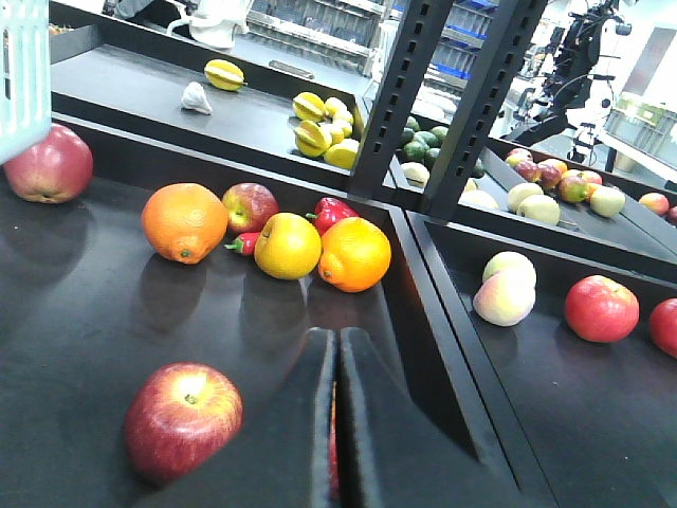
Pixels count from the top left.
The approach depth from the fingertips to the red apple at pixel (182, 420) is about 18 centimeters.
Relative to my fingers, the red apple at pixel (182, 420) is on my left.
To bring the jaws onto the red apple at pixel (182, 420) vertically in the wrist view, the gripper should travel 16 centimeters down.
